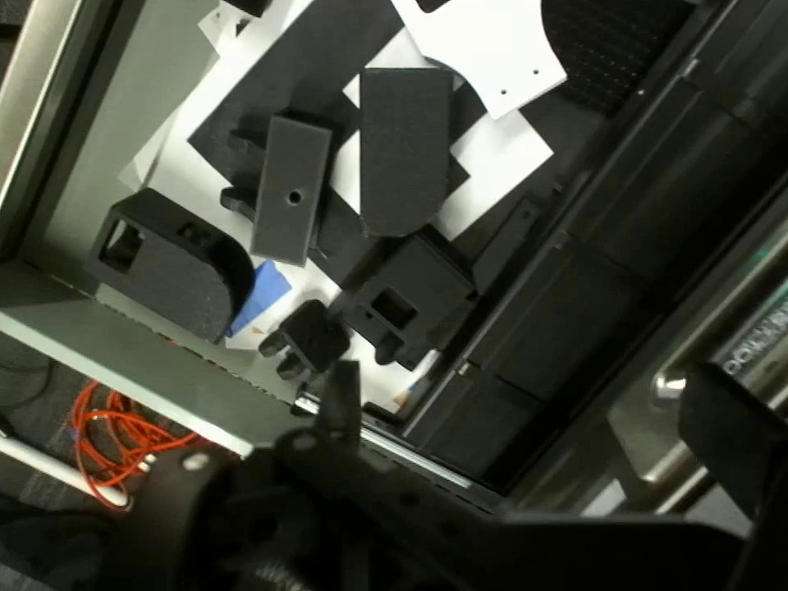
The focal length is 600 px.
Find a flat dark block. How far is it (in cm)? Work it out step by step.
Position in the image: (288, 176)
Edges: (275, 260), (303, 121)
Apparent span = √((303 − 275)² + (260 − 121)²) = 142 px
Actual span ≈ 7.5 cm
Distance = focal length × actual span / apparent span = 600 × 7.5 / 142 = 31.7 cm
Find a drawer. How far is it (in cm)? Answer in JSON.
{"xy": [112, 345], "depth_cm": 35.1}
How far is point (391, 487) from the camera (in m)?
0.093
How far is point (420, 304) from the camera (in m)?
0.325
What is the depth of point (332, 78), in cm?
32.2
